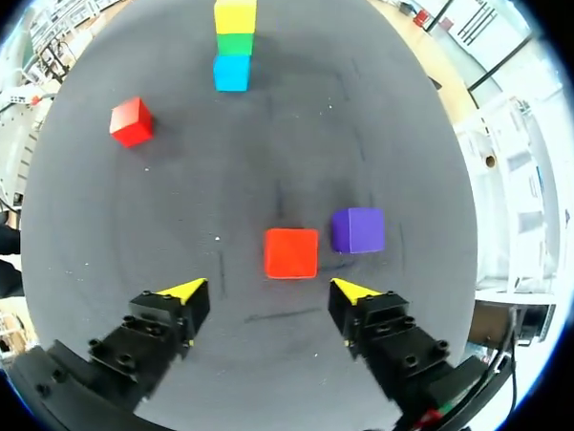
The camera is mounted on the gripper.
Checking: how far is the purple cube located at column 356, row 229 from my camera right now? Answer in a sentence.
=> The depth is 128mm.
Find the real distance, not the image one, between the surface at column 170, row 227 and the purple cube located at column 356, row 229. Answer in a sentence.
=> It comes to 133mm.
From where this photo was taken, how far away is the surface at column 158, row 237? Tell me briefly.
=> Roughly 130mm.
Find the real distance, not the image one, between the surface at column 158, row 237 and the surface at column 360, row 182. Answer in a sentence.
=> I get 169mm.
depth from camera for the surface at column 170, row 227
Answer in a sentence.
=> The surface at column 170, row 227 sits about 133mm away.
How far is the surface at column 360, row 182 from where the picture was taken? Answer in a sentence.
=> It's 162mm away.
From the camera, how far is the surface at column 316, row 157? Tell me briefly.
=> 159mm or so.
